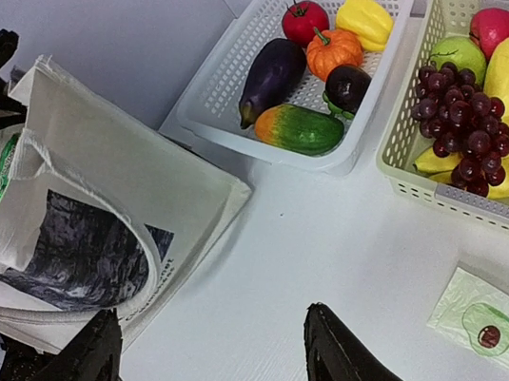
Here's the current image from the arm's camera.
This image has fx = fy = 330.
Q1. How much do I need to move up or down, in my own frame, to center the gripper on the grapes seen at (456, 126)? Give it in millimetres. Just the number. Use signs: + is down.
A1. -10

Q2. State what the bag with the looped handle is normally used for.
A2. Carrying things, such as shopping

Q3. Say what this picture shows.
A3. Two plastic baskets of fruits and vegetables sit on a white surface beside a pale bag with a handle, with dark gripper fingers at the bottom edge.

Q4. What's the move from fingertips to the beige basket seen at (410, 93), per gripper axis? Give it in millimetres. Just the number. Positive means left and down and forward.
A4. [-208, -20, 230]

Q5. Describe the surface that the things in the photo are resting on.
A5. They are resting on a plain, smooth white surface.

